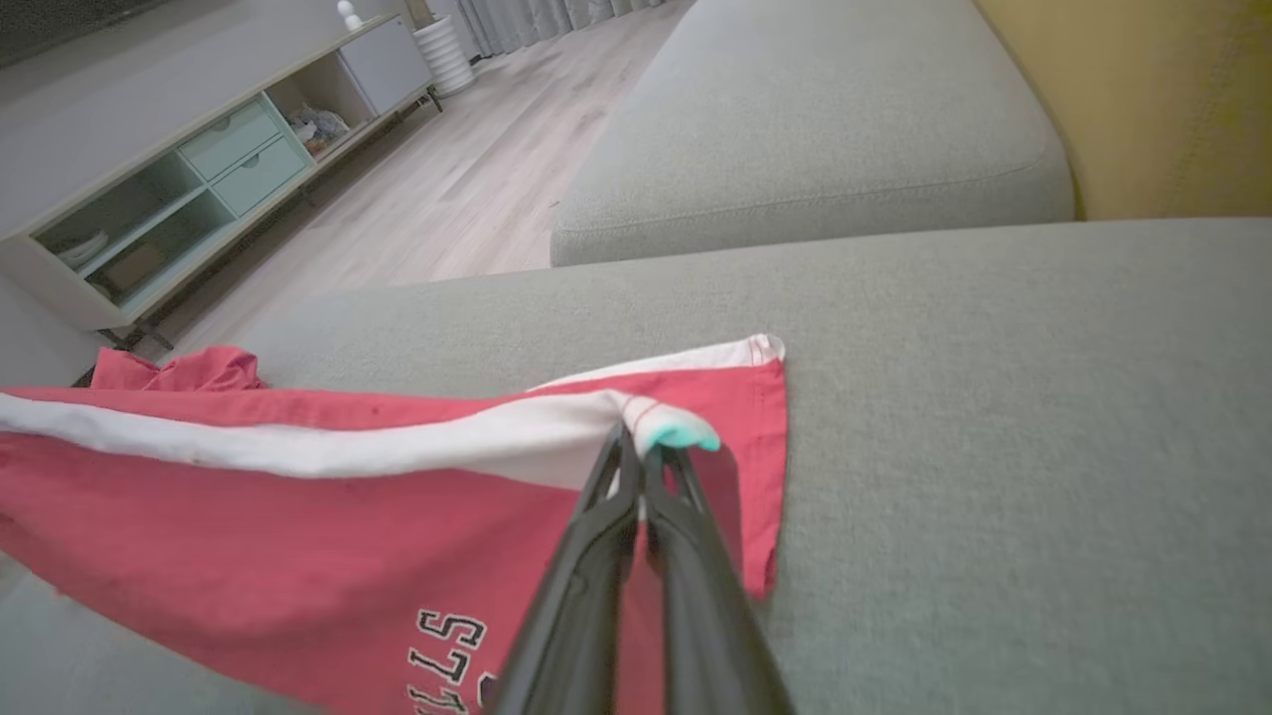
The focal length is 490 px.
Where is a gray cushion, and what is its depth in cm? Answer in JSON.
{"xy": [828, 117], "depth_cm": 52.3}
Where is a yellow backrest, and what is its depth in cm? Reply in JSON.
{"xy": [1146, 68], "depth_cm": 34.6}
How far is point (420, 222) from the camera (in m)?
1.734
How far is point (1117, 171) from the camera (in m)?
0.396
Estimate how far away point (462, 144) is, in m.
2.235
